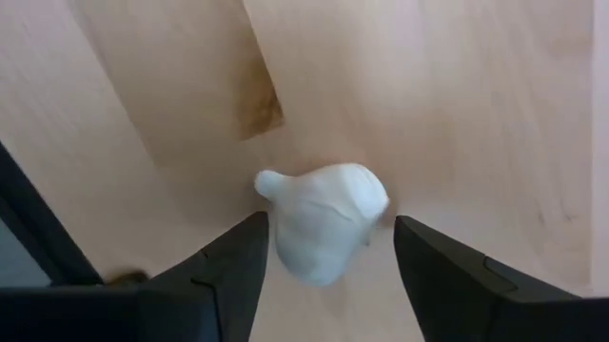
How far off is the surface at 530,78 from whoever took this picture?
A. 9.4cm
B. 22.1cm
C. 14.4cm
A. 9.4cm
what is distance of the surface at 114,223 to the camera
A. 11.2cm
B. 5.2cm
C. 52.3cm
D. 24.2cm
A. 11.2cm
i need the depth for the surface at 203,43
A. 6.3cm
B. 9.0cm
B. 9.0cm
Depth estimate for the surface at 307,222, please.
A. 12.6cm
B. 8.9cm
B. 8.9cm
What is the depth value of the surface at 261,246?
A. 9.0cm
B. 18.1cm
A. 9.0cm
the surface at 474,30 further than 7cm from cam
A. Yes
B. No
A. Yes
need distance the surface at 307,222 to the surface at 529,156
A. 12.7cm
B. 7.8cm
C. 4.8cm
B. 7.8cm
